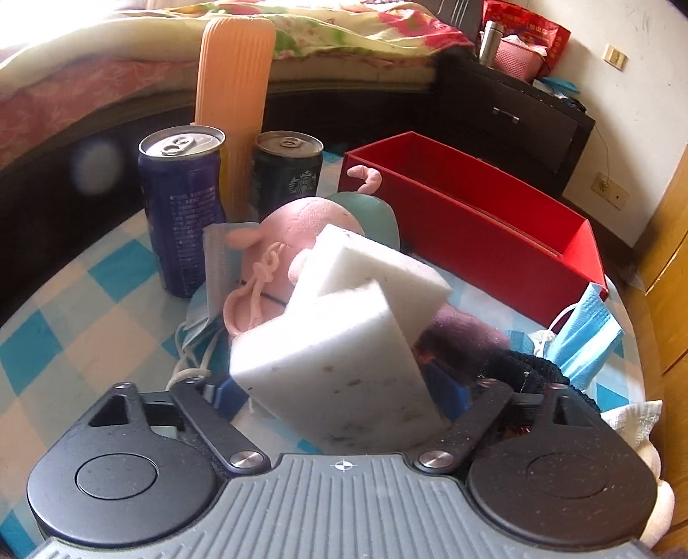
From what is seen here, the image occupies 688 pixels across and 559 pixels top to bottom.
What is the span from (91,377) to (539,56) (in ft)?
4.61

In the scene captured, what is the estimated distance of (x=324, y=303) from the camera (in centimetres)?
10.6

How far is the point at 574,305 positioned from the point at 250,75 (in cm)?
33.0

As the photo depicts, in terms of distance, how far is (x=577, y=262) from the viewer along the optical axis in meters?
0.31

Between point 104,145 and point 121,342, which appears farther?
point 104,145

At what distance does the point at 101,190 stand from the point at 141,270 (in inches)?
9.66

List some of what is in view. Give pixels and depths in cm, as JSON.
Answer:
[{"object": "white sponge", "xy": [340, 348], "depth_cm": 9.9}, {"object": "pink toy pig", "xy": [297, 224], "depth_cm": 15.6}]

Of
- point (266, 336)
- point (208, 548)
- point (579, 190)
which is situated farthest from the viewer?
point (579, 190)

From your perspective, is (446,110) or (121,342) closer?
(121,342)

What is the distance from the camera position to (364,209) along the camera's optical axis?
21.3cm

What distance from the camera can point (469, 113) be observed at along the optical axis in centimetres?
89.3

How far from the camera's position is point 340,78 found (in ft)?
2.00

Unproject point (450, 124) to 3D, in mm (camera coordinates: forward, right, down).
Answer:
(961, 374, -572)

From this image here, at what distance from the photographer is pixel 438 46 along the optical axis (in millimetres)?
766

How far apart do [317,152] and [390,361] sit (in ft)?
0.58

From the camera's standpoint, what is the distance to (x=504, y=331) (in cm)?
25.7

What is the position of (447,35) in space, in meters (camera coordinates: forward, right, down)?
(0.791, 0.358, -0.868)

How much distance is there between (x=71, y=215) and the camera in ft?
1.01
